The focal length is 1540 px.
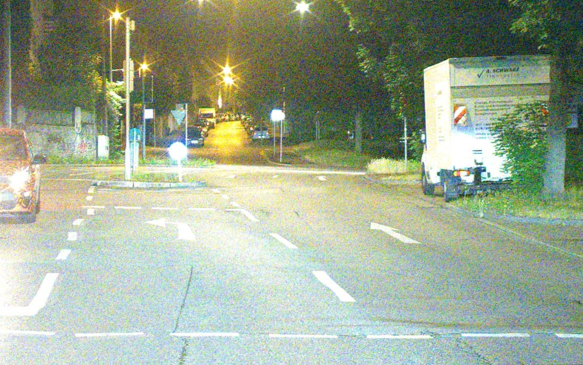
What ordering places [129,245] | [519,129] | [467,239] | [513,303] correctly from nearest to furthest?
[513,303]
[129,245]
[467,239]
[519,129]

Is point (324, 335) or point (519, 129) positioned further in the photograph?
point (519, 129)

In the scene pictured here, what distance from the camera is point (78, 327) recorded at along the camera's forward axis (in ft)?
39.4

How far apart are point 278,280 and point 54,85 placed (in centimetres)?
5682

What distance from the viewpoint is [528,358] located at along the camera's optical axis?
10.6 metres

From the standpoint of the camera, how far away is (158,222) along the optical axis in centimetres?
2485

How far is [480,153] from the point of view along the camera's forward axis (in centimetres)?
3164

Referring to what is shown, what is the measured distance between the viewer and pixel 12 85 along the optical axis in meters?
79.4

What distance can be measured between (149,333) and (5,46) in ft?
206

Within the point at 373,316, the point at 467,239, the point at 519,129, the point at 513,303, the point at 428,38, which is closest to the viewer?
the point at 373,316

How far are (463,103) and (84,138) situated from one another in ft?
140

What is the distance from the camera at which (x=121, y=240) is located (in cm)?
2087

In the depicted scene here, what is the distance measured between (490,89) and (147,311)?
19.6 meters

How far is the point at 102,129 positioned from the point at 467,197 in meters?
42.8

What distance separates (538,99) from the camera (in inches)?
1246

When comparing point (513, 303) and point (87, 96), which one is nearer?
point (513, 303)

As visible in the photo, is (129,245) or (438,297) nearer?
(438,297)

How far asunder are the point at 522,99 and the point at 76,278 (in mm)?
17496

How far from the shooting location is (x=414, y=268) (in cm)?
1761

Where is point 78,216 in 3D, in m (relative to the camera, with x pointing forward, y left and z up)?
(25.93, 3.60, -0.57)

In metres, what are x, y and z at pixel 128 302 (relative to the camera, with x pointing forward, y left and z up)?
(13.60, 1.45, -1.06)

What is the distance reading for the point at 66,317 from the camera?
1258 centimetres

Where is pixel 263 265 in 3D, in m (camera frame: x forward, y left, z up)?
(17.61, 0.32, -0.94)
